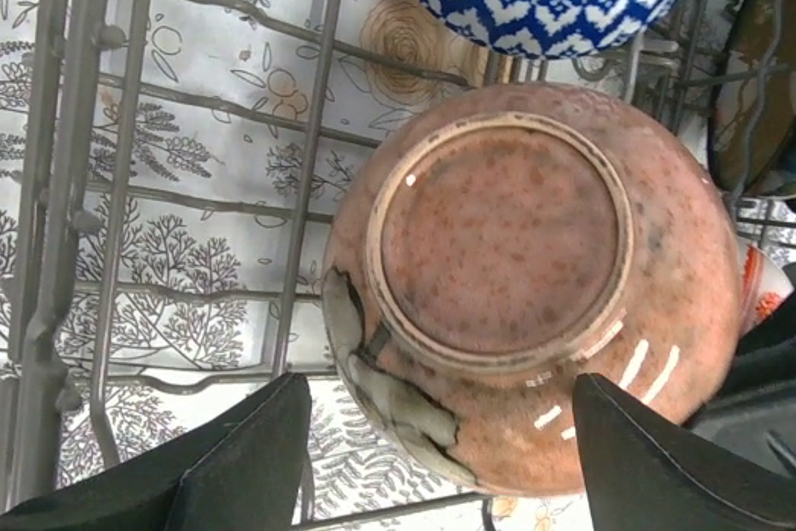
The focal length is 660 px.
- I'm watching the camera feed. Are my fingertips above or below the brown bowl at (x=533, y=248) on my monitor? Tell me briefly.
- The fingertips appear below the brown bowl at (x=533, y=248) in the image.
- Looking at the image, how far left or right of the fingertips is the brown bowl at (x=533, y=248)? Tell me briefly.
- About 2.1 cm right.
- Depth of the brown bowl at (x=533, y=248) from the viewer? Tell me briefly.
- Around 15.7 cm.
